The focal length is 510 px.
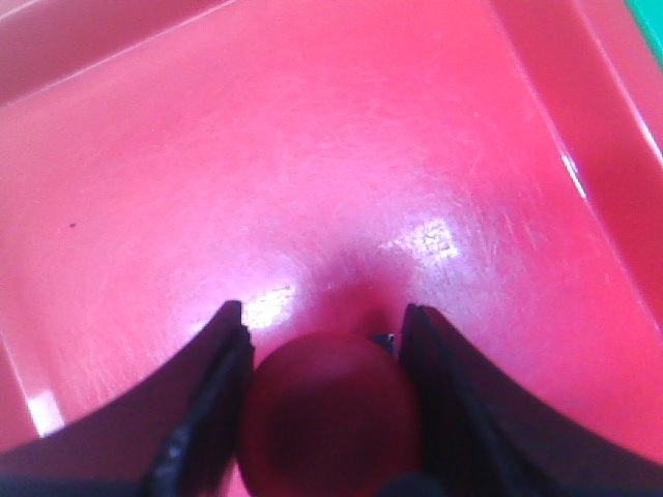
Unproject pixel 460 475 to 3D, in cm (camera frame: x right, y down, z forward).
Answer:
(2.1, 4.1, 8.4)

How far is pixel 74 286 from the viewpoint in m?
0.19

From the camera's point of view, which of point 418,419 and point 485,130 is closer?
point 418,419

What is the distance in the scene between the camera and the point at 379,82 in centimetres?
18.6

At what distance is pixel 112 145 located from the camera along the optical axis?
191 millimetres

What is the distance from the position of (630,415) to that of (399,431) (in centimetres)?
11.1

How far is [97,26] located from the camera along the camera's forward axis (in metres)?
0.18

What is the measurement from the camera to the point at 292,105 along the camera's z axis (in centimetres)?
18.8

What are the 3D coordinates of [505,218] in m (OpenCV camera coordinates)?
(0.060, -0.002, 0.177)

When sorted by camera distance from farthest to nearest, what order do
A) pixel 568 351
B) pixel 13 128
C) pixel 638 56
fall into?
pixel 13 128
pixel 568 351
pixel 638 56

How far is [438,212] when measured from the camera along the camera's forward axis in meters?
0.18

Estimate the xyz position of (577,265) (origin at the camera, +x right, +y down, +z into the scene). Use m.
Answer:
(0.083, 0.014, 0.174)

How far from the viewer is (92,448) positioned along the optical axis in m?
0.06

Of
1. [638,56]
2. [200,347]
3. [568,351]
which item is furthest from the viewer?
[568,351]

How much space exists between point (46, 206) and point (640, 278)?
0.21 meters

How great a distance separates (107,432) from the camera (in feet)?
0.22

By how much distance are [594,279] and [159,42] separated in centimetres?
17.8

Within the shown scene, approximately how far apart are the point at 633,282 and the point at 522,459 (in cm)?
13.1

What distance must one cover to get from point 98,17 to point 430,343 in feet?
0.52

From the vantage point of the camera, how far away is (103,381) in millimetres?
182

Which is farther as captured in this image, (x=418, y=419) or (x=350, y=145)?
(x=350, y=145)

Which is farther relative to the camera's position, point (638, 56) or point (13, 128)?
point (13, 128)

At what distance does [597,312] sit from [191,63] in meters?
0.17
